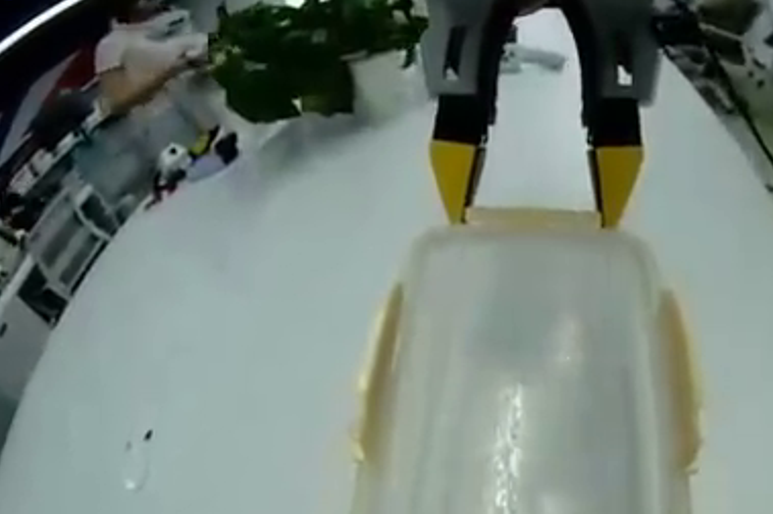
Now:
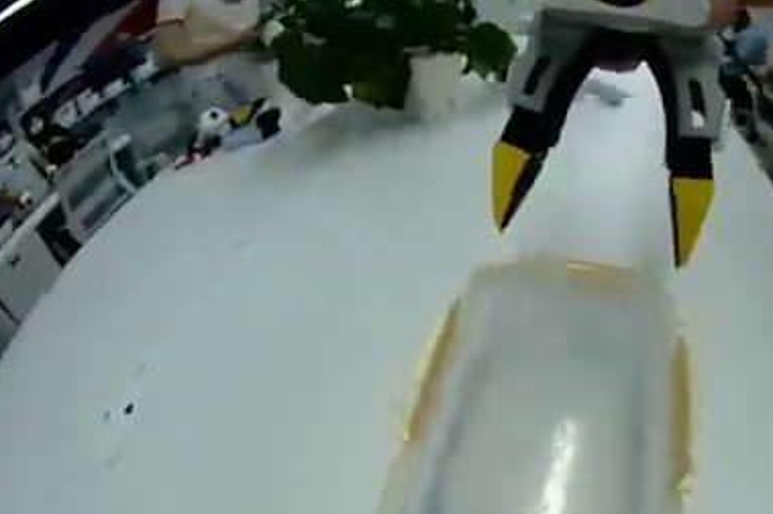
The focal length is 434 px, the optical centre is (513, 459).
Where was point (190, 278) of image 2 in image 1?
[183, 308]
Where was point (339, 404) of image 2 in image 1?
[338, 395]
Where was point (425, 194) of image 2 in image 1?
[387, 191]
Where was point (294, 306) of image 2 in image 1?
[284, 316]
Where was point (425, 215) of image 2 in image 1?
[389, 210]
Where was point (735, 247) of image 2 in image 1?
[688, 190]
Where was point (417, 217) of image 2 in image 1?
[382, 213]
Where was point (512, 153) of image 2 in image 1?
[457, 149]
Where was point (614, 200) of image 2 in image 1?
[566, 165]
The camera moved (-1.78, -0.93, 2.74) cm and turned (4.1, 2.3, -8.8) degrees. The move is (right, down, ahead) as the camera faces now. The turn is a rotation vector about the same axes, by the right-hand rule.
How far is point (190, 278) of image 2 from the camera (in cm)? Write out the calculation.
Match in image 1: (183, 308)
Lens distortion: too large to triangulate
Estimated depth ≈ 32.9 cm
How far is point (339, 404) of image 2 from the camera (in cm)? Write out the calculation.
Match in image 1: (338, 395)
Lens distortion: too large to triangulate
Estimated depth ≈ 25.5 cm
